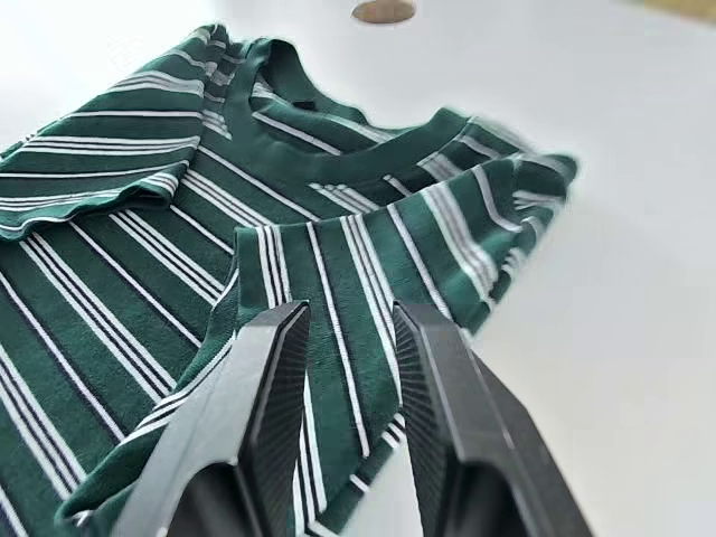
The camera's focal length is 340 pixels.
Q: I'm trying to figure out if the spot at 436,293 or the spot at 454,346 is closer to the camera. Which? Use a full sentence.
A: The nearer to the camera, of the spot at 436,293 and the spot at 454,346, is the spot at 454,346.
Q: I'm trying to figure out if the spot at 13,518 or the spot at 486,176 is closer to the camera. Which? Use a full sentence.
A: The nearer to the camera, of the spot at 13,518 and the spot at 486,176, is the spot at 13,518.
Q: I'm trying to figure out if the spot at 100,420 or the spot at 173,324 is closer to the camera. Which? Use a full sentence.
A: The nearer to the camera, of the spot at 100,420 and the spot at 173,324, is the spot at 100,420.
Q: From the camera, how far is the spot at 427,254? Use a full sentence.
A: The spot at 427,254 lies at roughly 14.0 cm from the camera.
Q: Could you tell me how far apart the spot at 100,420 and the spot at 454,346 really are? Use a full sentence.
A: Between the spot at 100,420 and the spot at 454,346, the distance is 12.5 cm.
